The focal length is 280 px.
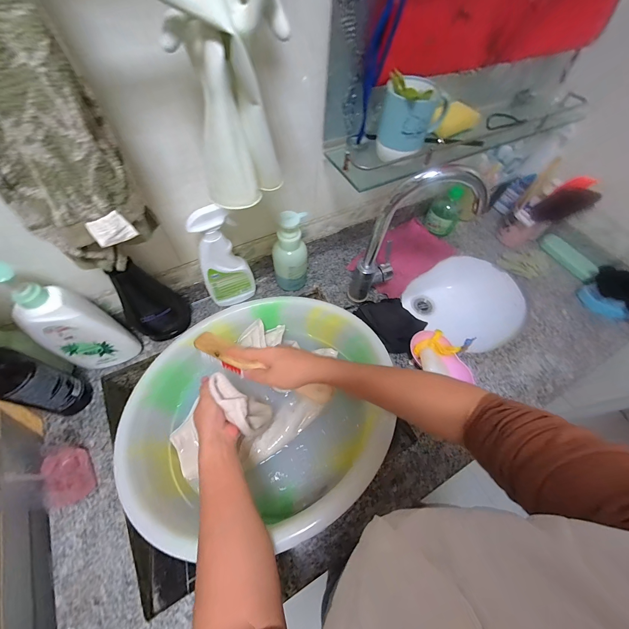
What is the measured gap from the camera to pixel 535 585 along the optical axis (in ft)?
0.53

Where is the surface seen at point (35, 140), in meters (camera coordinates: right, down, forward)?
(-0.236, -0.147, 0.236)

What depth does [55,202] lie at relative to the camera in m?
0.29

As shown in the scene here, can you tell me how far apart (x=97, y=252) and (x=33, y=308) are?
6.08 inches

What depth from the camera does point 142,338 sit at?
596 millimetres

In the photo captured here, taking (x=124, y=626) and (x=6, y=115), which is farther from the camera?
(x=124, y=626)

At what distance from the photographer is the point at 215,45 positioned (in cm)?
24.0

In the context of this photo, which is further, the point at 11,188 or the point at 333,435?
the point at 333,435

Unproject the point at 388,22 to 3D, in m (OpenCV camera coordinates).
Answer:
(0.096, -0.380, 0.363)

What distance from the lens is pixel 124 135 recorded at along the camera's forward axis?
1.164 ft

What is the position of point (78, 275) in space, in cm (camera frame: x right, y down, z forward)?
(-41.1, -6.8, 48.5)

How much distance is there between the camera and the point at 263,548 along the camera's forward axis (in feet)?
1.02

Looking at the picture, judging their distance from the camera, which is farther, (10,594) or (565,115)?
(565,115)

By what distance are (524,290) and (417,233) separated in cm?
31.8

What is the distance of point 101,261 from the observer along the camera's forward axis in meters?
0.37

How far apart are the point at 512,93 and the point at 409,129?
42.8cm

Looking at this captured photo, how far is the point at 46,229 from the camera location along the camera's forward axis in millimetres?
311

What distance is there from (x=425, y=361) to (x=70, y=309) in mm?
613

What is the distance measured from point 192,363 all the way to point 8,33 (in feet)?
1.69

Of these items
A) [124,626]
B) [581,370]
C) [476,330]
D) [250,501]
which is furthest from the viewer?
[476,330]

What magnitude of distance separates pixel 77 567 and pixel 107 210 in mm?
519

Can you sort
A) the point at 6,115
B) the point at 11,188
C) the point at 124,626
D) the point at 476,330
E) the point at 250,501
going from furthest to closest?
the point at 476,330 → the point at 124,626 → the point at 250,501 → the point at 11,188 → the point at 6,115

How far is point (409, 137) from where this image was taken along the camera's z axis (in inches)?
16.97
